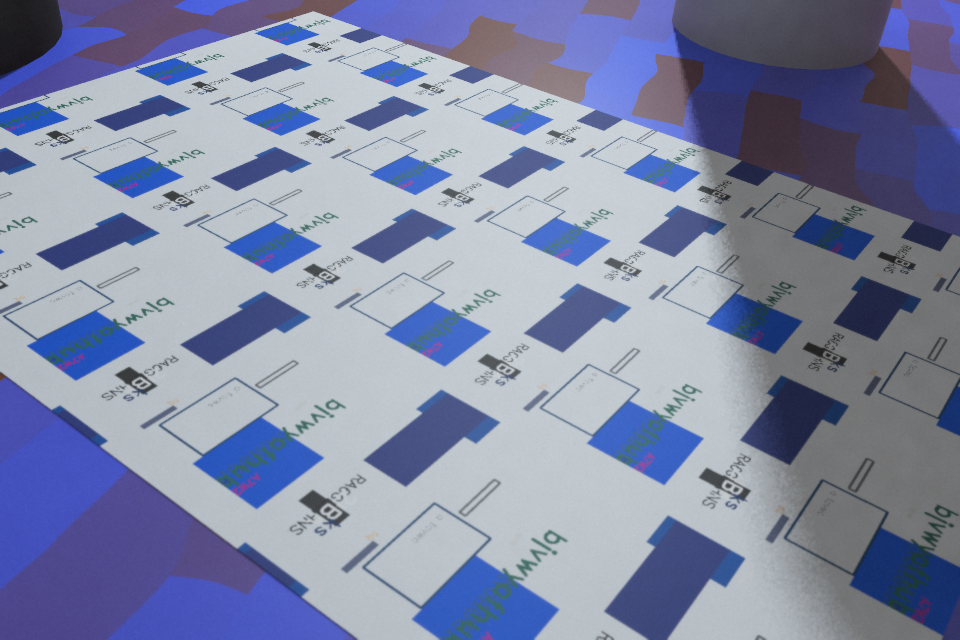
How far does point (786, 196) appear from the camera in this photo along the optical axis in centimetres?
28.8

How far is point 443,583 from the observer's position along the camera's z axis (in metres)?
0.164

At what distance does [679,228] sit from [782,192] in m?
0.044

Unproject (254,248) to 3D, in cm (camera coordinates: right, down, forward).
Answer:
(-5.9, -1.9, 24.6)

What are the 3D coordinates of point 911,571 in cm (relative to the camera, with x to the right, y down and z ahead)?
(7.9, 4.6, 17.3)

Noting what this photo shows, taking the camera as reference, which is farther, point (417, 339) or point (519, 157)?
point (519, 157)

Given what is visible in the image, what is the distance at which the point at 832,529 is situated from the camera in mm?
180

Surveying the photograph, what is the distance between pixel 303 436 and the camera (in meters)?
0.191

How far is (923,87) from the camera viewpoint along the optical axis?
37.0 centimetres

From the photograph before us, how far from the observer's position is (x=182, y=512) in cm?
17.3

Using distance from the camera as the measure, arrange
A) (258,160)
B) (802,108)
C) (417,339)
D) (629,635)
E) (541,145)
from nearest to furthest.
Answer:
(629,635) < (417,339) < (258,160) < (541,145) < (802,108)

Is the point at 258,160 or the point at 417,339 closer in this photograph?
the point at 417,339

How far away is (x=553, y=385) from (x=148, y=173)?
0.465 ft

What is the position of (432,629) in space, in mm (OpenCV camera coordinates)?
(-8, 51, 156)

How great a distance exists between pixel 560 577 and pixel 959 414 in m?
0.105

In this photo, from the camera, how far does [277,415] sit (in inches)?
7.69

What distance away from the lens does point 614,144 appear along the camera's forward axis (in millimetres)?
310

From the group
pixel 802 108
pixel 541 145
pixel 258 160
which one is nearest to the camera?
pixel 258 160

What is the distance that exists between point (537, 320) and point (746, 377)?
5.0 centimetres

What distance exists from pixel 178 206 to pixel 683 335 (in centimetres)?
14.0

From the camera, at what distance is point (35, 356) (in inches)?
8.09

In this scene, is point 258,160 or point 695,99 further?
point 695,99

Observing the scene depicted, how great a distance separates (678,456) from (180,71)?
23.5cm
